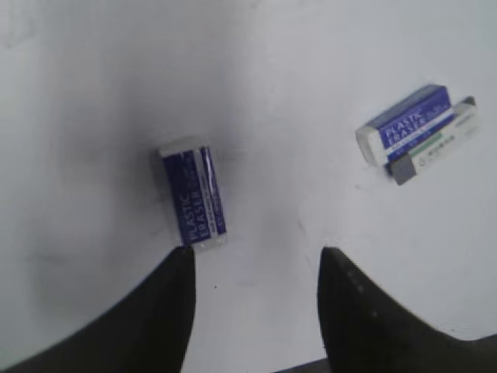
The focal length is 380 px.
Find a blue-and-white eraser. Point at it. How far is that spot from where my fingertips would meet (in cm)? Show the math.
Where the fingertips would meet: at (257, 285), depth ≈ 12.0 cm
Blue-and-white eraser: at (408, 123), depth ≈ 18.7 cm
Forward = object depth − fingertip depth = 18.7 − 12.0 = 6.7 cm
Right of the fingertips ≈ 7.5 cm
Down from the fingertips ≈ -5.9 cm
Distance = √(forward² + right² + down²) = √(6.7² + 7.5² + (-5.9)²) = 11.7 cm
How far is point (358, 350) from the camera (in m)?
0.084
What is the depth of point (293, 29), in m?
0.164
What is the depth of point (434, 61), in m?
0.194
